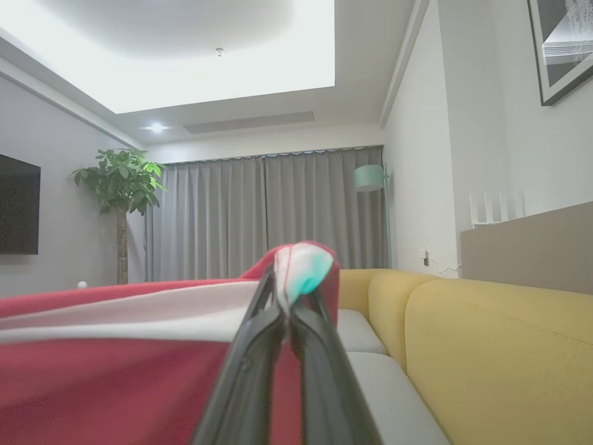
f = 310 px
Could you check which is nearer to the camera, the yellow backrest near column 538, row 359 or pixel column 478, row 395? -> The yellow backrest near column 538, row 359.
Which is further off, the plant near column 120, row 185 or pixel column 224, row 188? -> Pixel column 224, row 188.
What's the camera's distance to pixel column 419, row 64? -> 2.09 m.
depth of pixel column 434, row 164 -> 1.83 m.
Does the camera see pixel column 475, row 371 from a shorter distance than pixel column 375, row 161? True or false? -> True.
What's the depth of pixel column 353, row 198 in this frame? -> 3.55 m.
